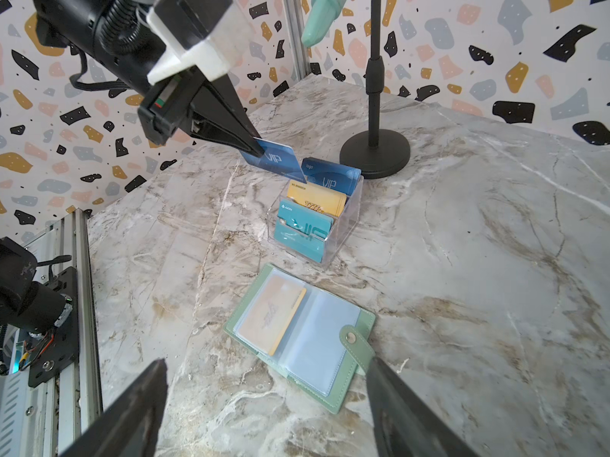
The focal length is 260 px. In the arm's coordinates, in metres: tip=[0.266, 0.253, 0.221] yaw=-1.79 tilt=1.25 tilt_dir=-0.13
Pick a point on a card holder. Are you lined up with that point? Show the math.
Card holder: at (357, 347)
Spot straight below the gripper: (325, 443)
Gap right in the picture ≈ 0.046 m
Gap up in the picture ≈ 0.065 m
Picture right, in the arm's axes = (cos(yaw), sin(yaw)) = (cos(-1.79), sin(-1.79)) = (-0.217, -0.976)
Picture up, in the arm's axes = (-sin(yaw), cos(yaw)) = (0.976, -0.217)
Move = gap right · picture right + gap up · picture up = 0.046 · (-0.217, -0.976) + 0.065 · (0.976, -0.217) = (0.053, -0.059) m
Goal = tip + move = (0.266, 0.253) + (0.053, -0.059) = (0.319, 0.194) m
Length of the move = √(0.053² + (-0.059)²) = 0.079 m
Lined up (within 0.02 m)? 0.079 ≥ 0.02, so no
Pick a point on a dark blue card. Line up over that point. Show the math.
Dark blue card: at (276, 160)
Spot straight below the gripper: (325, 443)
Gap right in the picture ≈ 0.003 m
Gap up in the picture ≈ 0.194 m
Picture right, in the arm's axes = (cos(yaw), sin(yaw)) = (cos(-1.79), sin(-1.79)) = (-0.217, -0.976)
Picture up, in the arm's axes = (-sin(yaw), cos(yaw)) = (0.976, -0.217)
Move = gap right · picture right + gap up · picture up = 0.003 · (-0.217, -0.976) + 0.194 · (0.976, -0.217) = (0.189, -0.045) m
Goal = tip + move = (0.266, 0.253) + (0.189, -0.045) = (0.455, 0.208) m
Length of the move = √(0.189² + (-0.045)²) = 0.194 m
Lined up to begin with (within 0.02 m)? 0.194 ≥ 0.02, so no
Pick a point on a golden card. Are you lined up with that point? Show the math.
Golden card: at (271, 312)
Spot straight below the gripper: (325, 443)
Gap right in the picture ≈ -0.044 m
Gap up in the picture ≈ 0.121 m
Picture right, in the arm's axes = (cos(yaw), sin(yaw)) = (cos(-1.79), sin(-1.79)) = (-0.217, -0.976)
Picture up, in the arm's axes = (-sin(yaw), cos(yaw)) = (0.976, -0.217)
Move = gap right · picture right + gap up · picture up = -0.044 · (-0.217, -0.976) + 0.121 · (0.976, -0.217) = (0.128, 0.017) m
Goal = tip + move = (0.266, 0.253) + (0.128, 0.017) = (0.394, 0.270) m
Length of the move = √(0.128² + 0.017²) = 0.129 m
Lined up (within 0.02 m)? 0.129 ≥ 0.02, so no
